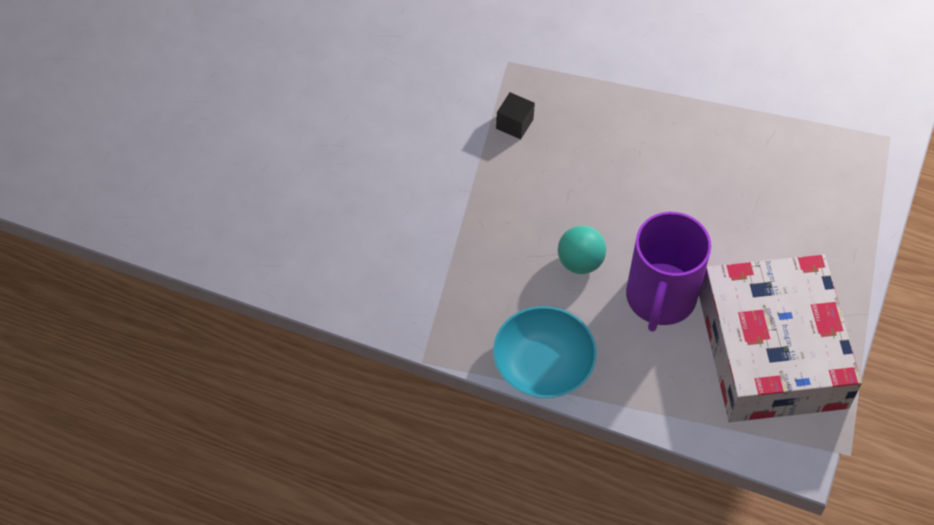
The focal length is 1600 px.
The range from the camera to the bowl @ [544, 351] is 6.0ft.
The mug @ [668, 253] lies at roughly 6.1ft from the camera.
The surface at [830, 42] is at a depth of 6.8ft.
